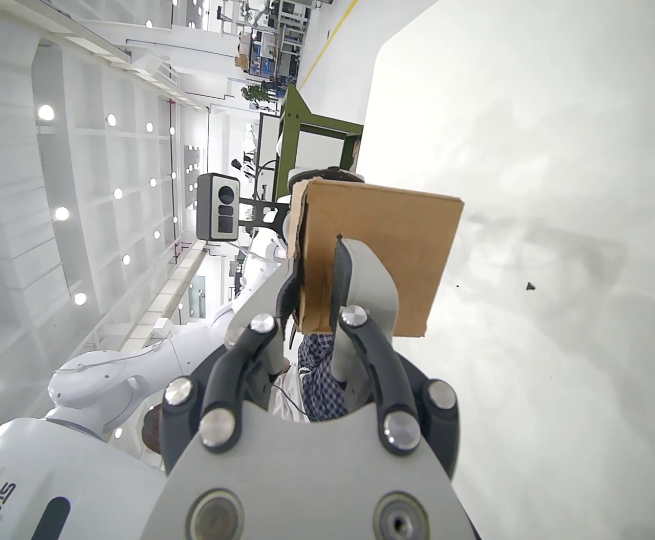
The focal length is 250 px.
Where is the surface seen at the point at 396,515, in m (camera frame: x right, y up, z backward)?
(0.014, -0.048, -0.042)

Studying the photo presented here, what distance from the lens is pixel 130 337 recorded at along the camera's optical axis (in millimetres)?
4365

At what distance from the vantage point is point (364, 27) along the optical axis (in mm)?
2127

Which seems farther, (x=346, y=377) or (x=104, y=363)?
(x=104, y=363)

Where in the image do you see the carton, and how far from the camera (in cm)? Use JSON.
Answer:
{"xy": [399, 230], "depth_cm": 12.3}

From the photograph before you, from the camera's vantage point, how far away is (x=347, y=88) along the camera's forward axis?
2441 mm

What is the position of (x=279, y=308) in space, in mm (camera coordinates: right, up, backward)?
(-17, -19, -95)

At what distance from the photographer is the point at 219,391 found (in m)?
0.061

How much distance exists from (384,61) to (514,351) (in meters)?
0.556

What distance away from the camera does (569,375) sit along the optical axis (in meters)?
0.173

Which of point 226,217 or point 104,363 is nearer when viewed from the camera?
point 226,217

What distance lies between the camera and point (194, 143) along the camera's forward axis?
5889 millimetres

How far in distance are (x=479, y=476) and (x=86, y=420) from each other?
1.803 ft

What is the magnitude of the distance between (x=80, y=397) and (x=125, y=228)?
5.455 metres

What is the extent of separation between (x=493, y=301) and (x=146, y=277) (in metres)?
6.298

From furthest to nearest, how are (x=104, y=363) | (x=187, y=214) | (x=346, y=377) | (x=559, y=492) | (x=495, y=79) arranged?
1. (x=187, y=214)
2. (x=104, y=363)
3. (x=495, y=79)
4. (x=559, y=492)
5. (x=346, y=377)

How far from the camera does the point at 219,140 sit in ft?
19.437

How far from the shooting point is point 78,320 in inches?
139.30
